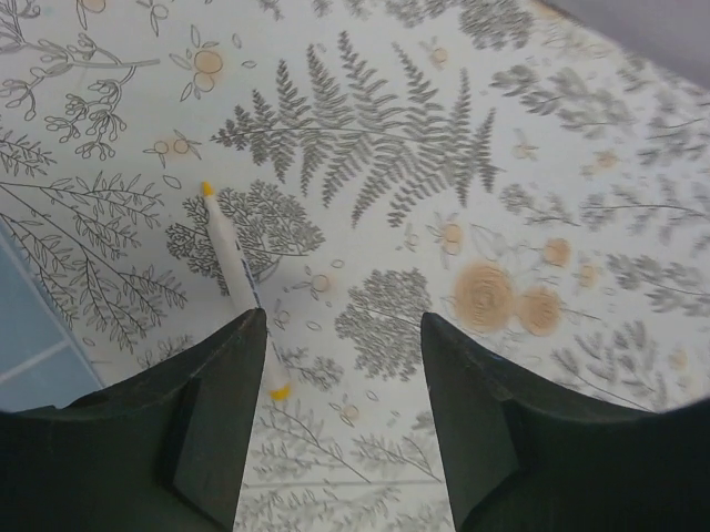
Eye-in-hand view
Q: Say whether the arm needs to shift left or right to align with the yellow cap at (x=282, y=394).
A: left
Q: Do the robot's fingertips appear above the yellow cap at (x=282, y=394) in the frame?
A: yes
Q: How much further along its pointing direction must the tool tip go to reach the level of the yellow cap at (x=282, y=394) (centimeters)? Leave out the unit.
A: 0.8
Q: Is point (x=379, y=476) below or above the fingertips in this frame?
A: below
